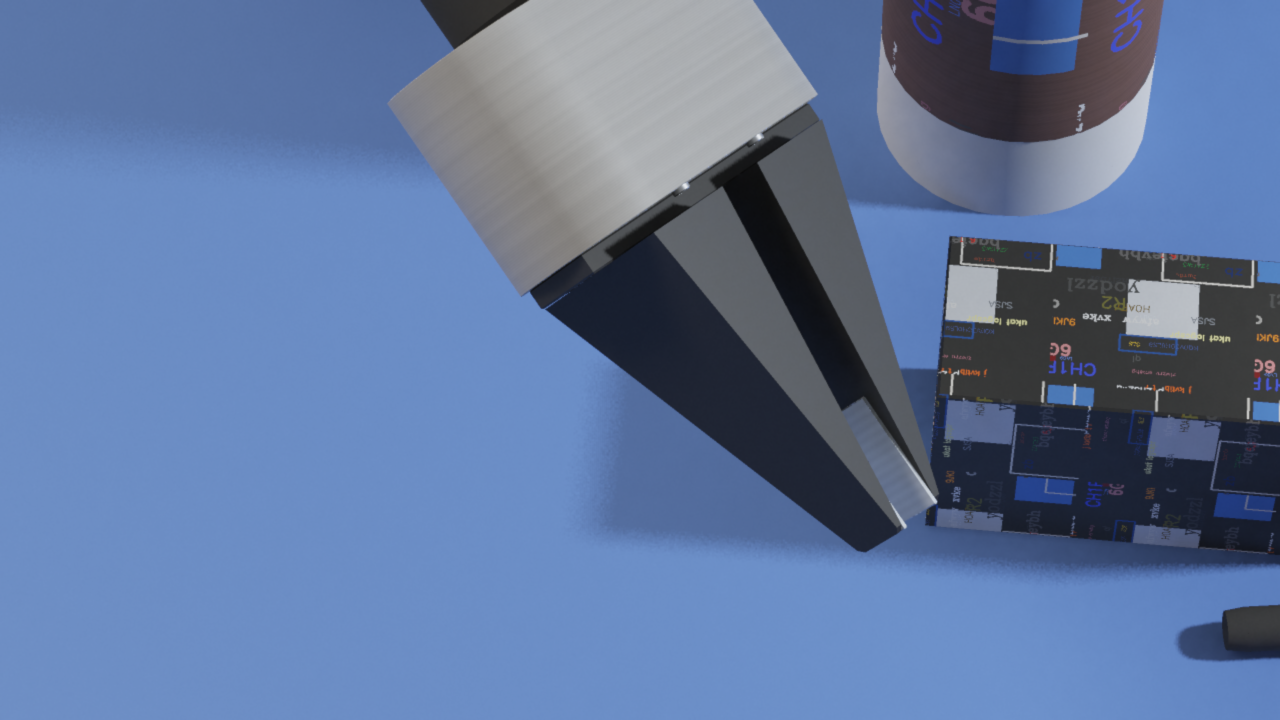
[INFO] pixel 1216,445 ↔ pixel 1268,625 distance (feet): 0.2
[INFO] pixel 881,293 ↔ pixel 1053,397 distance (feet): 0.4
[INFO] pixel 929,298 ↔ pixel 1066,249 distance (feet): 0.3
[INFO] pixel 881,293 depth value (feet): 4.8
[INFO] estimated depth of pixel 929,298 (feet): 4.8
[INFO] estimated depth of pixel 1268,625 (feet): 4.5
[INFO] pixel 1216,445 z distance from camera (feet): 4.5
